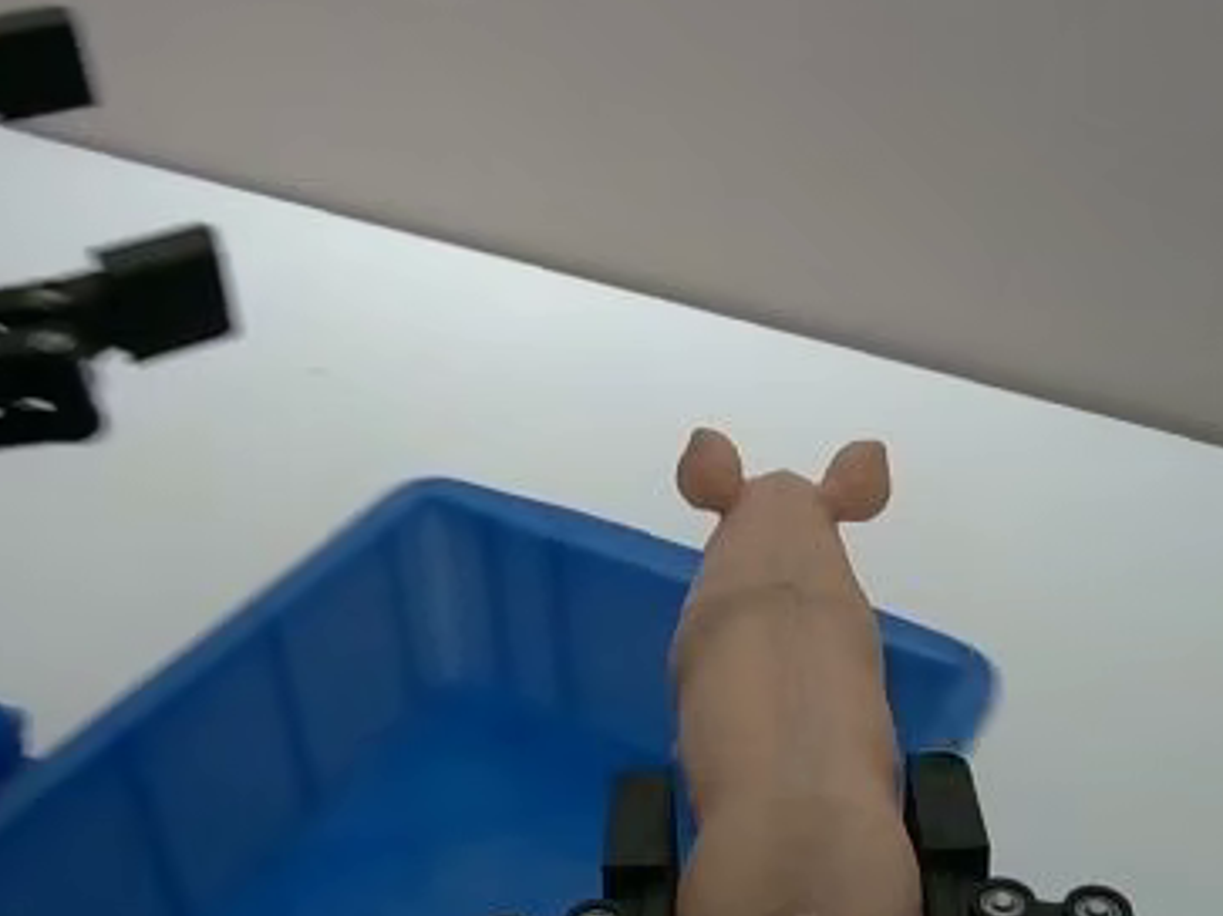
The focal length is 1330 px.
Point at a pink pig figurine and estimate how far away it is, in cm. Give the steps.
Position in the image: (790, 722)
Edge pixels: (677, 756), (896, 751)
Size in the image = √((896 − 677)² + (756 − 751)²) = 219 px
Actual size ≈ 2.6 cm
Distance = focal length × actual size / size in the image = 1330 × 2.6 / 219 = 15.8 cm
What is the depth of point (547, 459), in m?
0.515
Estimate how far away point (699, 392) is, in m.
0.557
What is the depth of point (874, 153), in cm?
55.1
